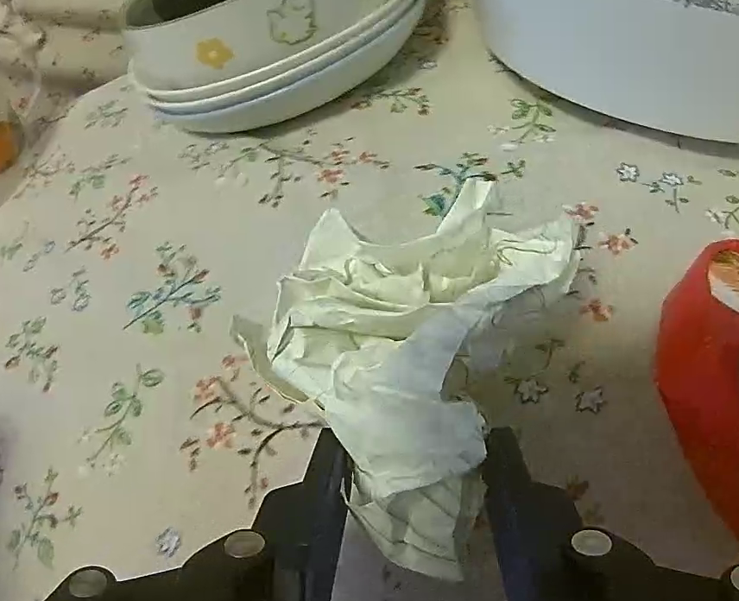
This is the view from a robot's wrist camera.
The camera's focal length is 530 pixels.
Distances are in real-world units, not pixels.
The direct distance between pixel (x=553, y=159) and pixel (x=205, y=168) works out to 163 mm.
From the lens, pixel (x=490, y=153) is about 209 mm away.
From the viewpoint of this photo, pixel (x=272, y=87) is 221 mm away.
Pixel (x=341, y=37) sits 215 mm from the camera.
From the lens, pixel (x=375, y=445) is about 100 mm away.
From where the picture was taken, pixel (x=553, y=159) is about 200 mm away.
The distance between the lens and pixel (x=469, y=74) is 247 mm.
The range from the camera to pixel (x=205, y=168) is 250 mm.
